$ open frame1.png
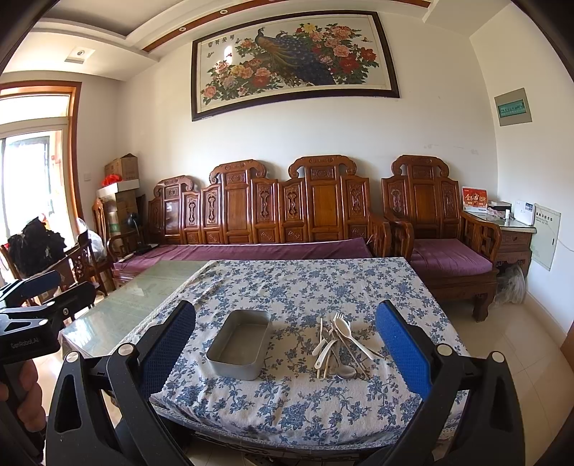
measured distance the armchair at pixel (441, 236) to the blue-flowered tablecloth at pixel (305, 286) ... 1.33 meters
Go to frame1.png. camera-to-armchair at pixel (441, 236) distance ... 1.44 meters
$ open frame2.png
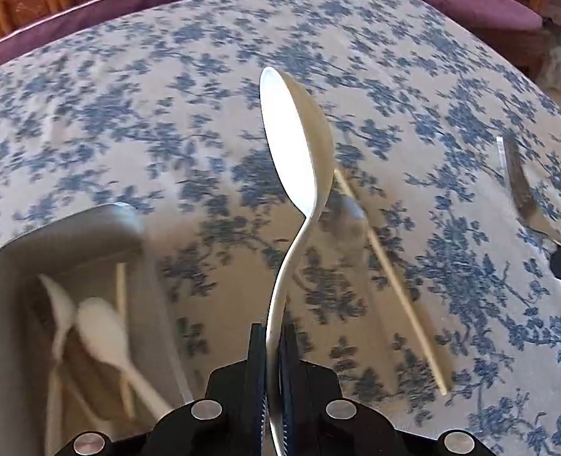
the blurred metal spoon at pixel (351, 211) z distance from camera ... 0.29 meters
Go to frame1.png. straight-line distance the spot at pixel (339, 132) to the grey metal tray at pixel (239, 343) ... 1.61 meters
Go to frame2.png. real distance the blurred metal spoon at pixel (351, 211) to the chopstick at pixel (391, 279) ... 0.07 meters
